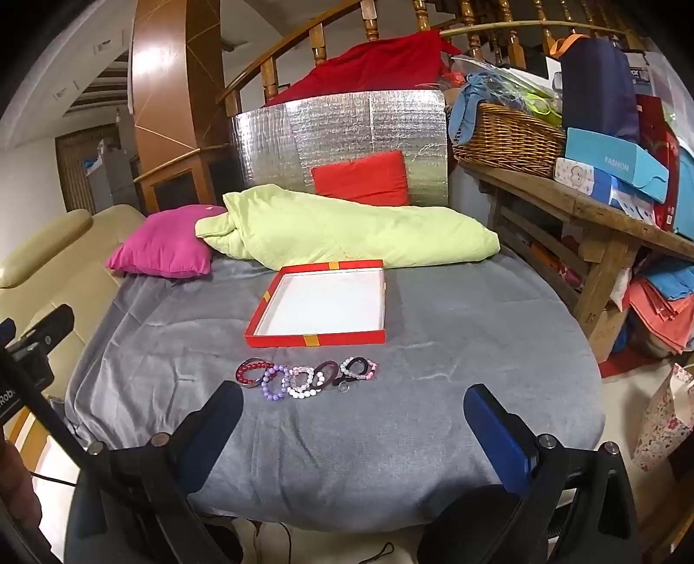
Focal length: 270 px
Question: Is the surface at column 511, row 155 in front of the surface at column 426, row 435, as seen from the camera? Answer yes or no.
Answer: No

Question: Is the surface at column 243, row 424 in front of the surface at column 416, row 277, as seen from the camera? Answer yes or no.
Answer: Yes

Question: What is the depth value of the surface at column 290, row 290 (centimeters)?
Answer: 63.8

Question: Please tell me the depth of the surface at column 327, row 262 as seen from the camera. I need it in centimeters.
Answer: 67.5

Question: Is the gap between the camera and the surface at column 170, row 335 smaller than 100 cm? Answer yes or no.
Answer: Yes

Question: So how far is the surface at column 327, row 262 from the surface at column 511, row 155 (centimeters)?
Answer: 66.4

